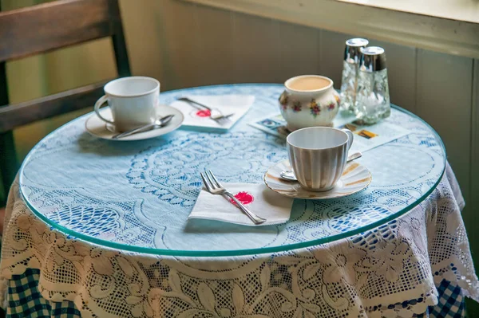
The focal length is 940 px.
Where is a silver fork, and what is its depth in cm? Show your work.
Location: (222, 190)
Edges: (200, 173), (263, 222)
Span in the image = √((263 − 200)² + (222 − 173)²) = 80 px
Real span ≈ 10.7 cm
Depth = focal length × real span / span in the image = 940 × 10.7 / 80 = 125.7 cm
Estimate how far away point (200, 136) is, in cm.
146.6
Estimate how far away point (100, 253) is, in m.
1.160
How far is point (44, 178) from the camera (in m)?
1.345
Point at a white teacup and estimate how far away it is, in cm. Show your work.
Location: (130, 102)
Edges: (97, 115), (159, 90)
Span in the image = √((159 − 97)² + (115 − 90)²) = 67 px
Real span ≈ 10.3 cm
Depth = focal length × real span / span in the image = 940 × 10.3 / 67 = 144.5 cm
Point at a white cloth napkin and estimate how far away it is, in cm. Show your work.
Location: (249, 199)
Edges: (195, 205), (292, 204)
Span in the image = √((292 − 195)² + (205 − 204)²) = 97 px
Real span ≈ 12.6 cm
Depth = focal length × real span / span in the image = 940 × 12.6 / 97 = 122.1 cm
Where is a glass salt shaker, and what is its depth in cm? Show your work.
Location: (372, 87)
Edges: (370, 123), (374, 46)
Span in the image = √((374 − 370)² + (123 − 46)²) = 77 px
Real span ≈ 11.9 cm
Depth = focal length × real span / span in the image = 940 × 11.9 / 77 = 145.3 cm
